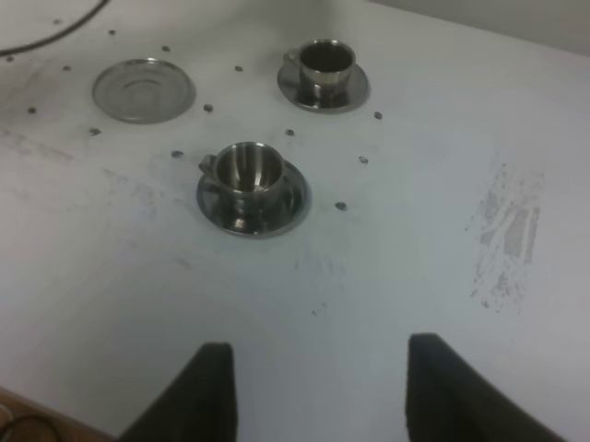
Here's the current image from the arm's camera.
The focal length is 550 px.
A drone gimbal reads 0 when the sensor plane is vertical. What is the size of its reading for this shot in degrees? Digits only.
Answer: 49
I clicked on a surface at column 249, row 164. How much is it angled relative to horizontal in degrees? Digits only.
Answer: 50
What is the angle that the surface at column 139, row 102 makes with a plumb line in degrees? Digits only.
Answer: 89
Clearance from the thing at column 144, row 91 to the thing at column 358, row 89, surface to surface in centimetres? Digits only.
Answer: 8.5
